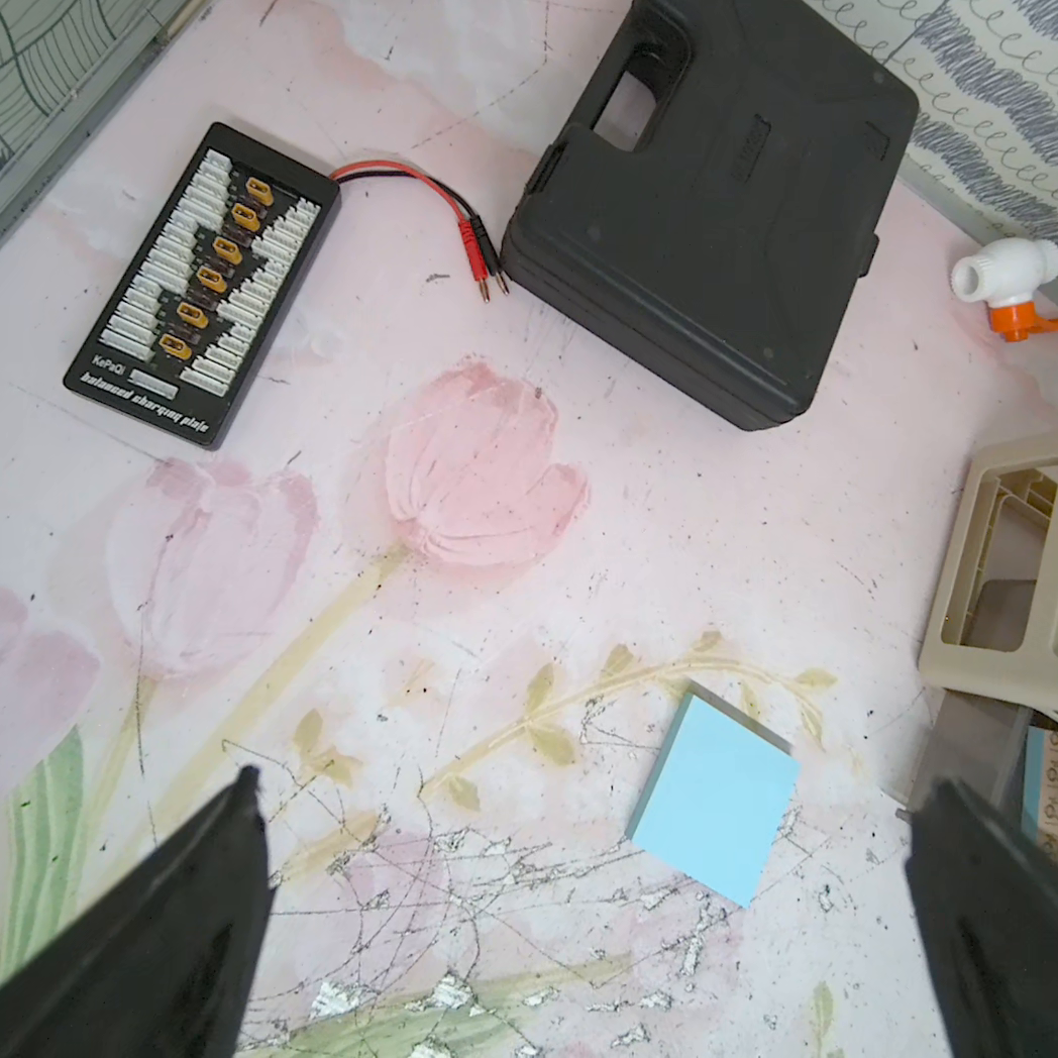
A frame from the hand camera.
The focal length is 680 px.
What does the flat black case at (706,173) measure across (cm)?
18.8 centimetres
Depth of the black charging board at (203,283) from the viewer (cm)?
32.9 centimetres
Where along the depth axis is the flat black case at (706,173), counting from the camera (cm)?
37.0 centimetres
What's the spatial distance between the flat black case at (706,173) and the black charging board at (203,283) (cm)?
26.1 centimetres
